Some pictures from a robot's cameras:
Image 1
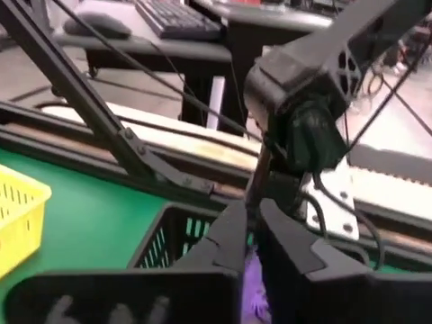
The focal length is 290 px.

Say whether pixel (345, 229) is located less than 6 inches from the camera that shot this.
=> nope
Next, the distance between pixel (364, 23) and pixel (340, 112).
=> Straight line: 2.9 inches.
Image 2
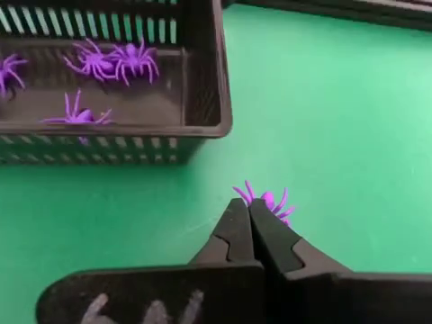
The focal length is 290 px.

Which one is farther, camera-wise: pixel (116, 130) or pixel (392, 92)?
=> That would be pixel (392, 92).
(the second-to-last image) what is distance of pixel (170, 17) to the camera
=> Depth: 28.2 inches.
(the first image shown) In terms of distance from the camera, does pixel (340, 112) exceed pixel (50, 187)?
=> nope
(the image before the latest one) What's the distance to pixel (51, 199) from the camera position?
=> 11.2 inches from the camera.
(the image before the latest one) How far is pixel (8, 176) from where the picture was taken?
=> Pixel (8, 176) sits about 8.8 inches away.
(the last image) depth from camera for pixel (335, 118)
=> Around 7.7 inches.
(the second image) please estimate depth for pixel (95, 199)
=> About 5.8 inches.
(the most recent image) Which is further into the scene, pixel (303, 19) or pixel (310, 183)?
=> Pixel (303, 19) is more distant.
